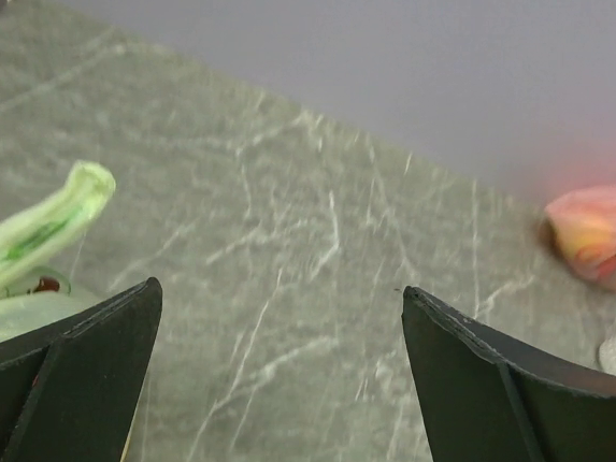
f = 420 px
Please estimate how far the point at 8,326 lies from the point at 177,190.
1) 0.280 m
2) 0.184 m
1) 0.280 m
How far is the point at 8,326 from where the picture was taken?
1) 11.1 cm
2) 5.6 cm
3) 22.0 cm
3) 22.0 cm
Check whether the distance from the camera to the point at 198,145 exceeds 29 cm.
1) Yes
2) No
1) Yes
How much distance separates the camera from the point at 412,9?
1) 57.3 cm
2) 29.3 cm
1) 57.3 cm
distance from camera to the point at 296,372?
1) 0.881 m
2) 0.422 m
2) 0.422 m
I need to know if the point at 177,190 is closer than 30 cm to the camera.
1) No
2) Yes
1) No
